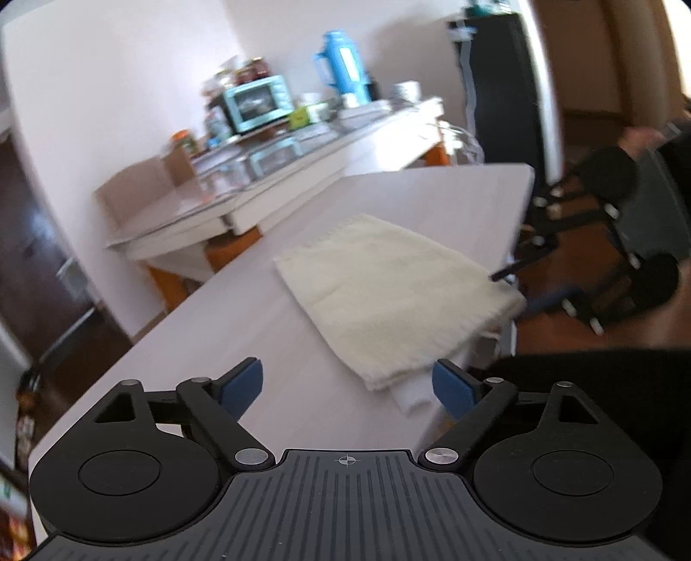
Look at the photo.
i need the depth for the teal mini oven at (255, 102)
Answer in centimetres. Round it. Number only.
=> 173
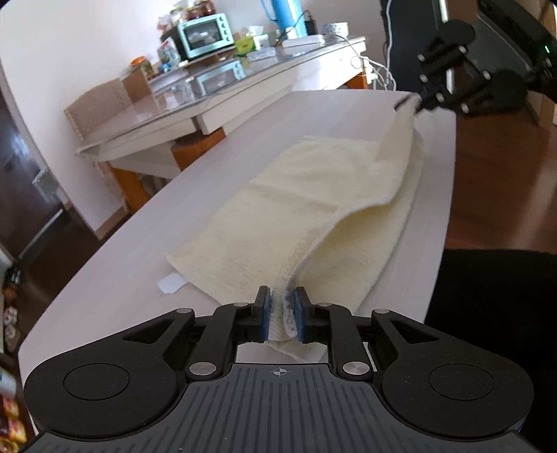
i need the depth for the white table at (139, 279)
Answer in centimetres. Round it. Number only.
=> 25
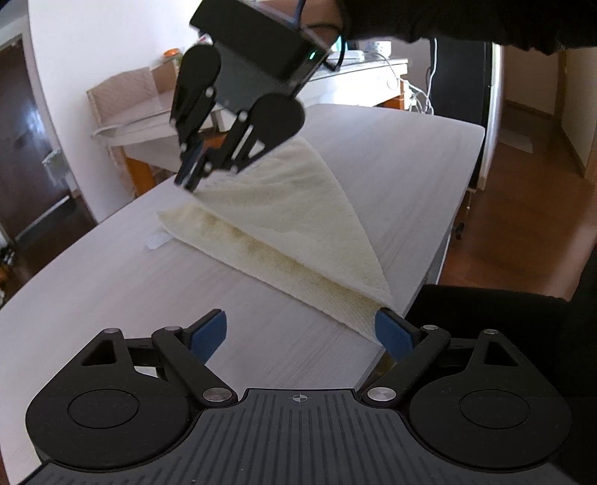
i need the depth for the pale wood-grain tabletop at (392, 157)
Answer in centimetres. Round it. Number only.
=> 33
